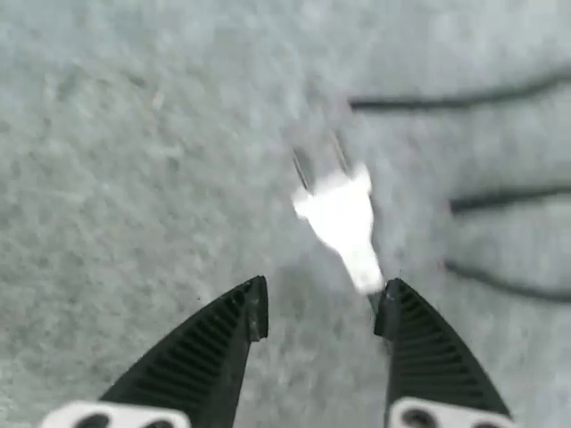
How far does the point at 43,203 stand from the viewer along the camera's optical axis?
0.130 m

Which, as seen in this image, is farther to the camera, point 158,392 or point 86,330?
point 86,330

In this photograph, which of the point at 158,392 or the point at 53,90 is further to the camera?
the point at 53,90

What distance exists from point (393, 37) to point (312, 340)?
4.53 inches

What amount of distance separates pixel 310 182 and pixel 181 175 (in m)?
0.042

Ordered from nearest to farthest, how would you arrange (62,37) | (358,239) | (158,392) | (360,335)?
(158,392)
(62,37)
(358,239)
(360,335)

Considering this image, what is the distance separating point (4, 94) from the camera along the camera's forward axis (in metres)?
0.115

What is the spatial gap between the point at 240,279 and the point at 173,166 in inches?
1.90

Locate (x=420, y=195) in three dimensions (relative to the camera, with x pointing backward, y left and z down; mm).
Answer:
(-139, -44, -6)

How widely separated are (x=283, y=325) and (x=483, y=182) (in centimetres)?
9.1

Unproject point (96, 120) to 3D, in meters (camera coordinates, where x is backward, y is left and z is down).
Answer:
(-0.120, 0.058, -0.028)

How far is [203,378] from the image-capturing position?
0.086m

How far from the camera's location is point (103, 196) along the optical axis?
0.130m

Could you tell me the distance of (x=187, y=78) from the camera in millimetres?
116

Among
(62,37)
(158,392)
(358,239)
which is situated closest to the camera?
(158,392)

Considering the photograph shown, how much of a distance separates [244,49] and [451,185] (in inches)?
3.19

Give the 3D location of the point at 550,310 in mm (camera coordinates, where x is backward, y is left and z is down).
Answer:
(-167, -106, 40)

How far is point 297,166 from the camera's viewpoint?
0.131 m

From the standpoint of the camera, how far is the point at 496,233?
148 mm

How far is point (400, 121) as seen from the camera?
0.127 metres

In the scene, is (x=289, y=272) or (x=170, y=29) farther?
(x=289, y=272)

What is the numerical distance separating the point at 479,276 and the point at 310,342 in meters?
0.071

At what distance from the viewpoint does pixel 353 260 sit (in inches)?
5.85
